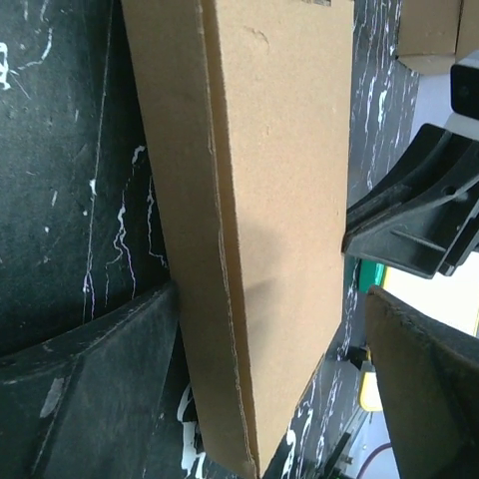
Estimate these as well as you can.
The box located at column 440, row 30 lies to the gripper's right.
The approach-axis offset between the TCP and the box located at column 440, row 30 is 35.8cm.
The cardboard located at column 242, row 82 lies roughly 7.5cm from the fingertips.
